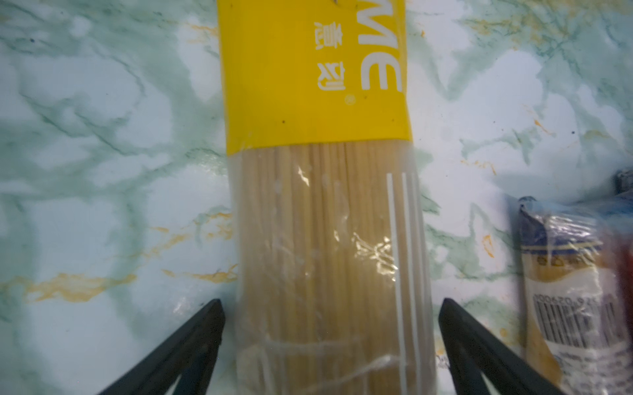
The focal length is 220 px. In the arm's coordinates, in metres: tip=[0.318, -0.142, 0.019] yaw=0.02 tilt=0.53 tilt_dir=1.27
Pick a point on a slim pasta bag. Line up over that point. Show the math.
Slim pasta bag: pixel (335, 324)
Spot straight below the gripper: (328, 310)
Error right in the image ~ -0.002 m
Error up in the image ~ 0.008 m (measured parallel to the ground, though from here the point appears below the landing spot)
Image right, in the arm's axes = (cos(yaw), sin(yaw)) = (cos(0.02), sin(0.02)) = (1.000, 0.020)
Image up, in the arm's axes = (-sin(yaw), cos(yaw)) = (-0.020, 1.000)
Move = error right * image right + error up * image up = -0.002 * (1.000, 0.020) + 0.008 * (-0.020, 1.000) = (-0.002, 0.008) m
Goal = tip + move = (0.318, -0.142) + (-0.002, 0.008) = (0.316, -0.134) m
Distance to move = sqrt((-0.002)**2 + 0.008**2) = 0.008 m
Lined up already (within 0.02 m)? 0.008 < 0.02, so yes
